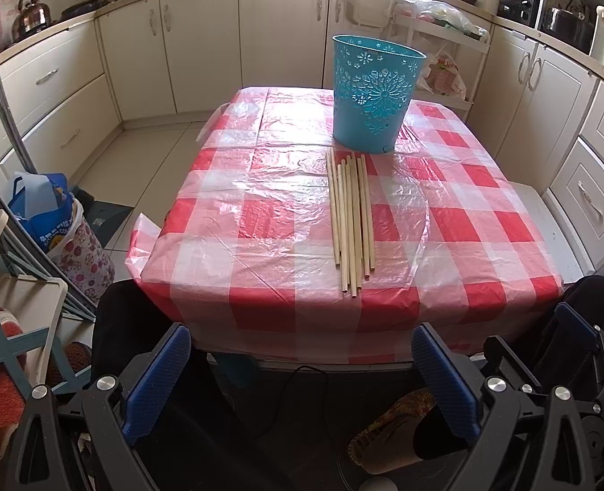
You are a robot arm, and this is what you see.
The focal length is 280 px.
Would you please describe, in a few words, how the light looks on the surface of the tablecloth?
Bright, with shiny glare

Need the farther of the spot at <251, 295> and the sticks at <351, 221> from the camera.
The sticks at <351, 221>.

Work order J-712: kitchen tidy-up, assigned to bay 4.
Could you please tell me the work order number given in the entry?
The work order number is J-712.

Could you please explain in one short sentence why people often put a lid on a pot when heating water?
A lid traps heat, so the water boils sooner.

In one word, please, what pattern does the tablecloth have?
Checked

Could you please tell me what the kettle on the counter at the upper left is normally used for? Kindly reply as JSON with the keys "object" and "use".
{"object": "kettle", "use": "boiling water"}

